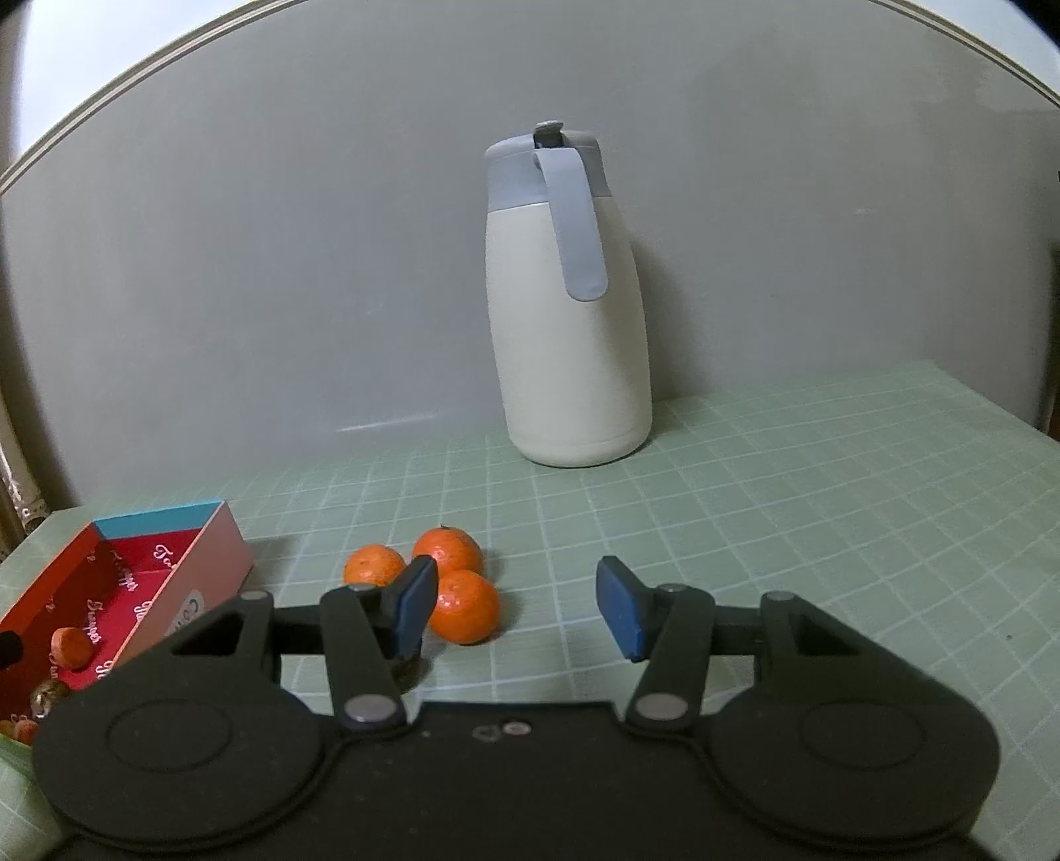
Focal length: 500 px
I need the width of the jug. approx. 11.8cm
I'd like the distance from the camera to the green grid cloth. approx. 27.2cm
